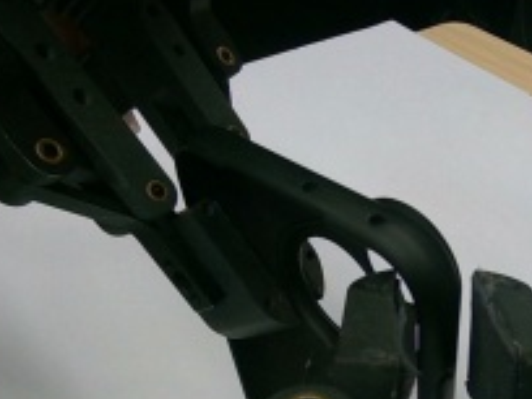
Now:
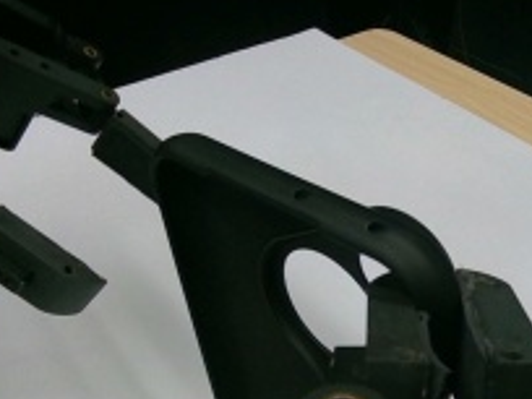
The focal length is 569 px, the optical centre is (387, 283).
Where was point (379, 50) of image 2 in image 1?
[458, 44]
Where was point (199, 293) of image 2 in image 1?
moved
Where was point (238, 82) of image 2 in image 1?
[319, 73]
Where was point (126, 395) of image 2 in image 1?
[222, 396]
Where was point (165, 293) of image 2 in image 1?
hidden
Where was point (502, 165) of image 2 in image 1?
out of view
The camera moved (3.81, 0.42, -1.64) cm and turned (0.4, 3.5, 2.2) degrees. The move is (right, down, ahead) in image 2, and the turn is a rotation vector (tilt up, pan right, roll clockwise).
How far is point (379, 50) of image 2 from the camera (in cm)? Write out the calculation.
Same point in image 1: (458, 44)
Lens distortion: small
With the camera's turn undone = (458, 44) rotated by (-0.4, -3.5, -2.2) degrees = (414, 48)
Disparity in x = 414 - 379 = 35 px
Pixels from centre = 414 - 387 = 27 px
Depth = (focal length × move right - pixels from centre × move ahead) / disparity = (569 × 3.81 - 27 × (-1.64)) / 35 = (2167.89 - (-44.28)) / 35 = 2212.17 / 35 = 63.2 cm
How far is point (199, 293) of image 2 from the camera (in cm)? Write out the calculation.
Same point in image 1: it moved, so can't triangulate
Estimated depth ≈ 14.4 cm
